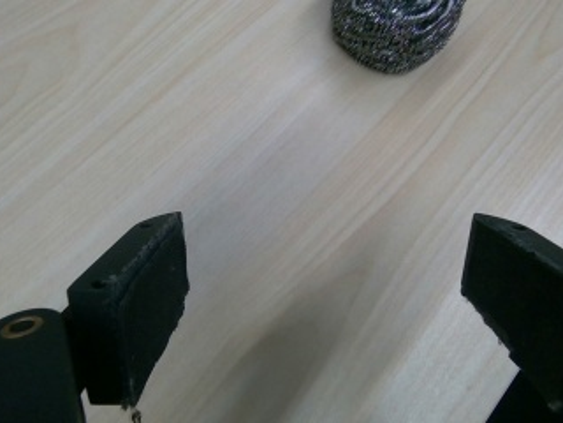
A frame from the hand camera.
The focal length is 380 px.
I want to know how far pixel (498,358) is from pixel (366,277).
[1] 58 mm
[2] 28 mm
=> 1
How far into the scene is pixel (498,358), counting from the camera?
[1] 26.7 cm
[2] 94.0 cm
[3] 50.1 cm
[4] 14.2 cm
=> 4
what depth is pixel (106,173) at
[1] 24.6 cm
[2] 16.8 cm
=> 2
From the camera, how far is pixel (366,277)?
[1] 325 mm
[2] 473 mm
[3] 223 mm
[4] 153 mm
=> 4
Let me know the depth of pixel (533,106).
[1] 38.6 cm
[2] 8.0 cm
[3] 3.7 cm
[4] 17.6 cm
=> 4
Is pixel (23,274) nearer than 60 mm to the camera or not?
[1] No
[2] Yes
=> 1
